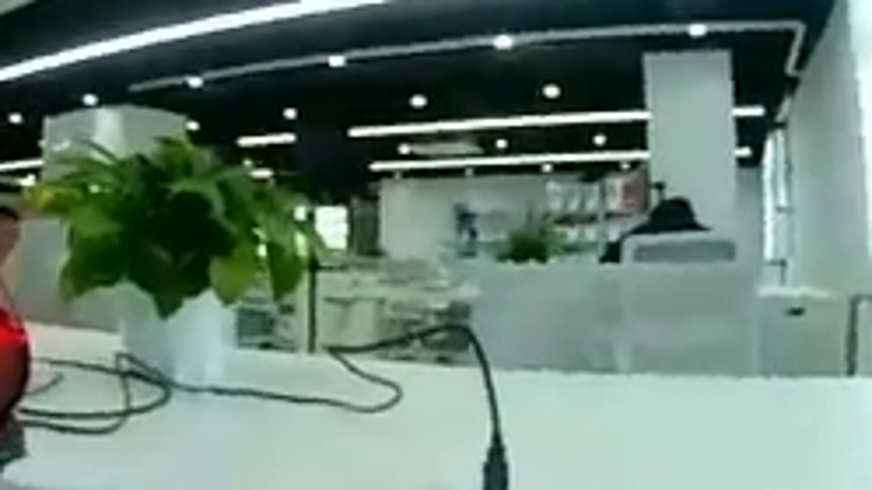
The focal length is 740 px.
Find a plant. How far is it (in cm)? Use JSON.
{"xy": [176, 225], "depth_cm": 85.2}
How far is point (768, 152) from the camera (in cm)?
529.7
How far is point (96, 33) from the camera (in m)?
4.719
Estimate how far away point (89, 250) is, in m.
0.841
